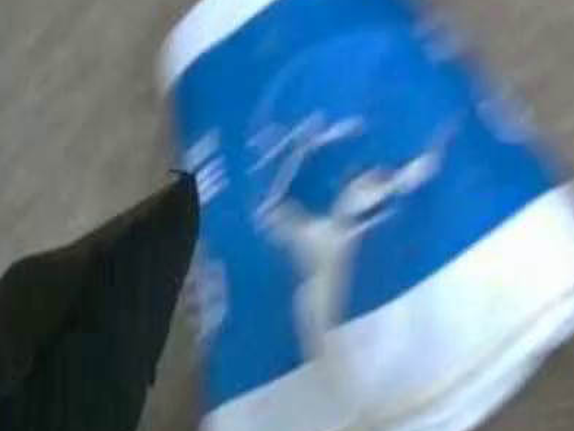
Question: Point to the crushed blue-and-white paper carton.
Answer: (373, 249)

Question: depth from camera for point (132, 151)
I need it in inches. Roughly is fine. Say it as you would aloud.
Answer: Nine inches

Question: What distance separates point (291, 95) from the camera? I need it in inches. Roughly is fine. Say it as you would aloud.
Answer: Eight inches

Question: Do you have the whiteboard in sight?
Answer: No

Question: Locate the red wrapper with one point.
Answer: Not in the image

